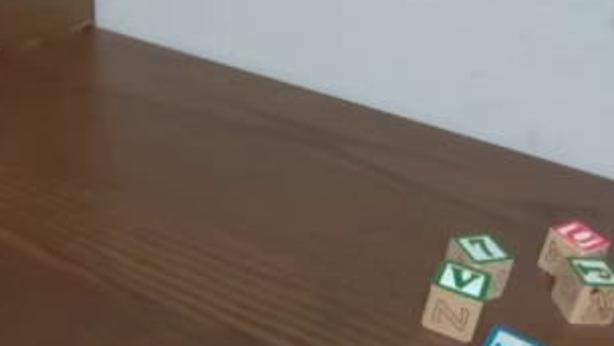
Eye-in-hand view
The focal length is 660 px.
Relative to the camera, the spot at pixel x=451, y=336 sits at a depth of 0.37 m.
Comparing the spot at pixel x=210, y=178 with the spot at pixel x=37, y=238, the nearer to the camera is the spot at pixel x=37, y=238.
Looking through the camera, the spot at pixel x=486, y=228 is about 0.48 m away.
In this image, the depth of the spot at pixel x=600, y=169 is roughly 0.59 m.
Depth-wise, of the spot at pixel x=156, y=202 and the spot at pixel x=63, y=75, the nearer is the spot at pixel x=156, y=202.
The distance separating the spot at pixel x=451, y=336 and the spot at pixel x=486, y=228 is roughly 0.13 m.
Taking depth into account, the spot at pixel x=156, y=202 and the spot at pixel x=63, y=75 are 0.24 m apart.
